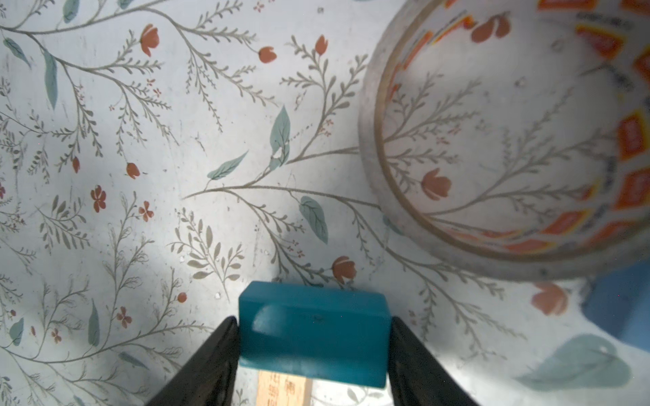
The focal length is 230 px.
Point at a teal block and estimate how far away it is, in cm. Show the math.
Location: (317, 333)
Opposite edges: (239, 325), (388, 341)
Apparent span = √((388 − 239)² + (341 − 325)²) = 150 px
Physical span ≈ 5.7 cm
Depth = focal length × physical span ÷ apparent span = 230 × 5.7 ÷ 150 = 8.7 cm
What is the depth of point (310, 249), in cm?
11.4
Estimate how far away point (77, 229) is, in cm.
16.9
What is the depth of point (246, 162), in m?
0.122
